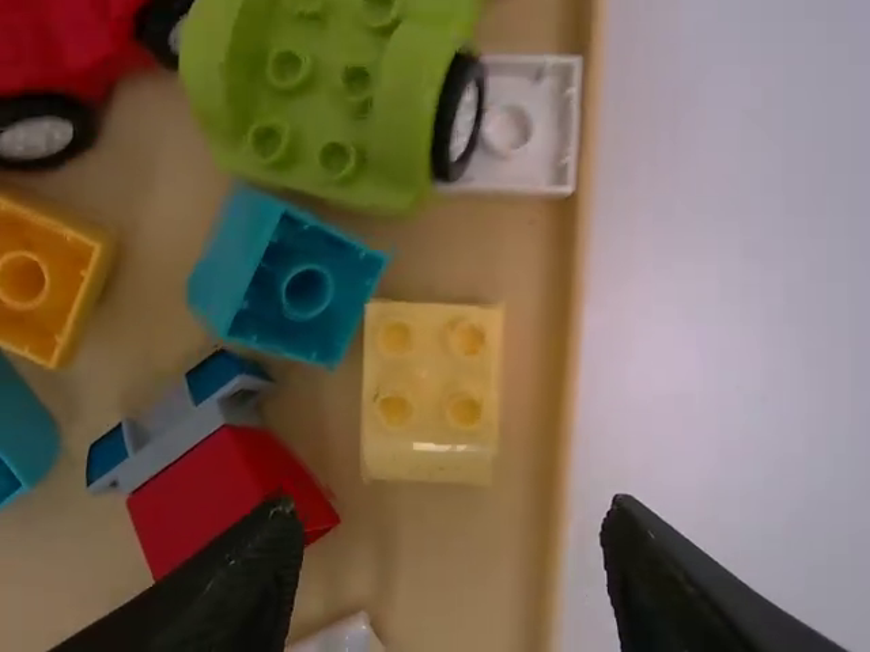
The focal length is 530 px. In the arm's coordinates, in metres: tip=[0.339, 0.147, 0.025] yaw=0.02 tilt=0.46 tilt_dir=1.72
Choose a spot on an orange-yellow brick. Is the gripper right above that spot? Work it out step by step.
Orange-yellow brick: pixel (56, 258)
Where the gripper would land: (458, 471)
Offset right in the picture ≈ -0.093 m
Offset up in the picture ≈ 0.052 m
Picture right, in the arm's axes = (cos(yaw), sin(yaw)) = (cos(0.02), sin(0.02)) = (1.000, 0.020)
Picture up, in the arm's axes = (-sin(yaw), cos(yaw)) = (-0.020, 1.000)
Move = offset right × picture right + offset up × picture up = -0.093 × (1.000, 0.020) + 0.052 × (-0.020, 1.000) = (-0.094, 0.050) m
Target = tip + move = (0.339, 0.147) + (-0.094, 0.050) = (0.245, 0.197) m
Length of the move = √((-0.094)² + 0.050²) = 0.106 m
Lined up (within 0.02 m)? 0.106 ≥ 0.02, so no
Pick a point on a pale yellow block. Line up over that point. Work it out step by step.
Pale yellow block: pixel (430, 353)
Where the gripper would land: (458, 471)
Offset right in the picture ≈ -0.005 m
Offset up in the picture ≈ 0.029 m
Picture right, in the arm's axes = (cos(yaw), sin(yaw)) = (cos(0.02), sin(0.02)) = (1.000, 0.020)
Picture up, in the arm's axes = (-sin(yaw), cos(yaw)) = (-0.020, 1.000)
Move = offset right × picture right + offset up × picture up = -0.005 × (1.000, 0.020) + 0.029 × (-0.020, 1.000) = (-0.006, 0.029) m
Target = tip + move = (0.339, 0.147) + (-0.006, 0.029) = (0.333, 0.176) m
Length of the move = √((-0.006)² + 0.029²) = 0.030 m
Already lined up (within 0.02 m)? 0.030 ≥ 0.02, so no
